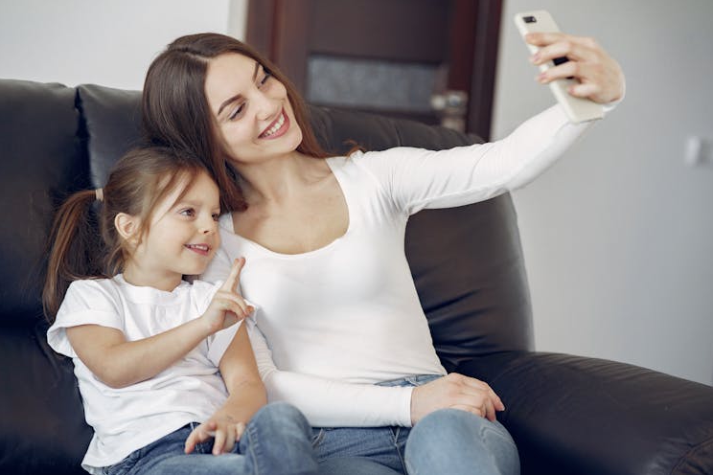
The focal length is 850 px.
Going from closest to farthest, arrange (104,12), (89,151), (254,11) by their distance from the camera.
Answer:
1. (89,151)
2. (104,12)
3. (254,11)

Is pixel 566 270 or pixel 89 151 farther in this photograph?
pixel 566 270

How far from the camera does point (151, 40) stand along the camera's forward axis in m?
2.29

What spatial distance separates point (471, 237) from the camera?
1.77 m

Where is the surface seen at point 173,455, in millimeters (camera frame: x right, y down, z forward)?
(-262, 313, 1227)

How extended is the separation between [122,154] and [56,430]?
51 cm

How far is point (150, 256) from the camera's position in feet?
4.63

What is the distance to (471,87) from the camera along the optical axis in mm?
3113

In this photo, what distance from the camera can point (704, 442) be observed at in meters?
1.24

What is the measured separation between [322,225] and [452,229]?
0.37 m

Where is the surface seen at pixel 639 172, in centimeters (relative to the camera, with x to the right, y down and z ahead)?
(105, -24, 318)

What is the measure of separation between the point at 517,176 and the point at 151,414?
2.19 ft

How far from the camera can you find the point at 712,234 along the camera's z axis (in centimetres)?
330

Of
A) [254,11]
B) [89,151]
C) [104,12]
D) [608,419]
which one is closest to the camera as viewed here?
[608,419]

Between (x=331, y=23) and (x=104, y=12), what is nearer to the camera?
(x=104, y=12)

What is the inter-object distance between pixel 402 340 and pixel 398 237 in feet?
0.62

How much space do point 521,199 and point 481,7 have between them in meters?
0.71

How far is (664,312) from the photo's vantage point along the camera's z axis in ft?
10.7

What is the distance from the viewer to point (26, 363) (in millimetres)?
1461

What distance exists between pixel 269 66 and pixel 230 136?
0.59 ft

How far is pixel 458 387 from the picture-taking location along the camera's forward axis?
4.33 ft

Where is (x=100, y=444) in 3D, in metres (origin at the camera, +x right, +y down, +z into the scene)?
(-0.40, 0.33, 1.34)

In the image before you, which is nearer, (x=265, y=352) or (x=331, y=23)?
(x=265, y=352)
